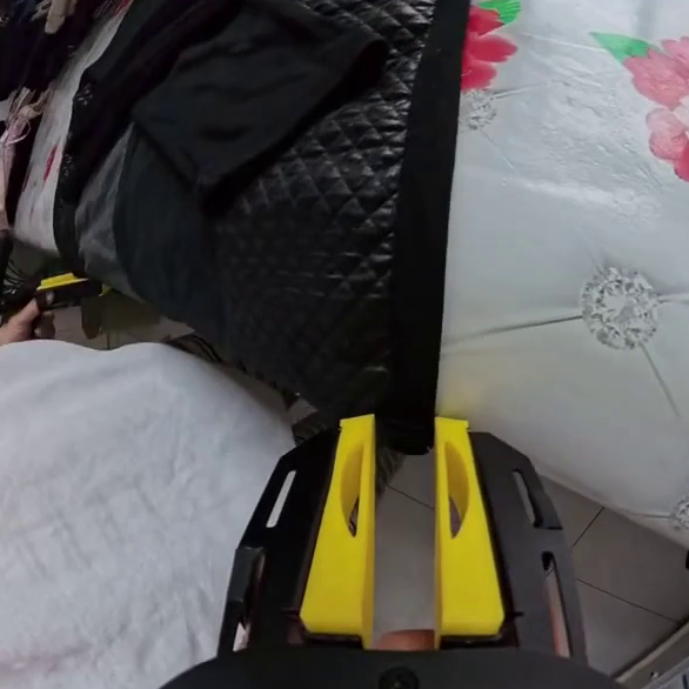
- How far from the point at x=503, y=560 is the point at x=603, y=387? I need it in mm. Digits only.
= 92
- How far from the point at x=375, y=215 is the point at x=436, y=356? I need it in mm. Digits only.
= 68
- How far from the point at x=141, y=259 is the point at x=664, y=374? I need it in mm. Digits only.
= 342
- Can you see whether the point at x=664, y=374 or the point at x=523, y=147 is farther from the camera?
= point at x=523, y=147
